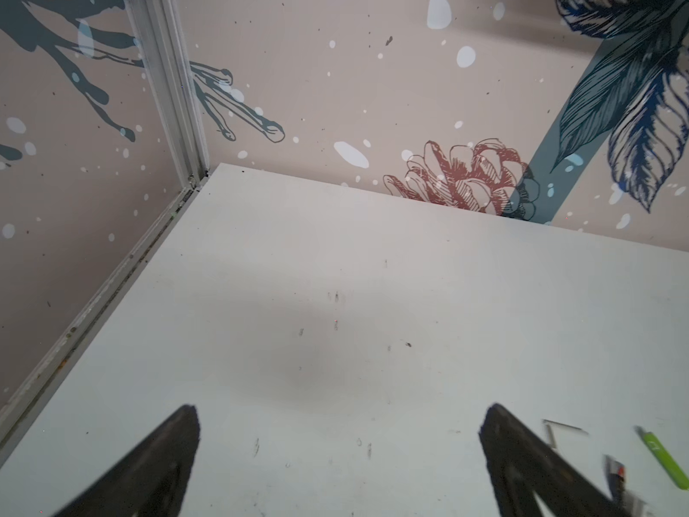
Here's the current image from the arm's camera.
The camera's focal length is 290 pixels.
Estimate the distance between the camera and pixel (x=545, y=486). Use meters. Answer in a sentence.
The camera is 0.069 m from pixel (x=545, y=486).

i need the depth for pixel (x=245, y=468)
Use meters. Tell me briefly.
Close to 0.243 m.

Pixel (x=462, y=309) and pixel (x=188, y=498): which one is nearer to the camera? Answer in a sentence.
That's pixel (x=188, y=498).

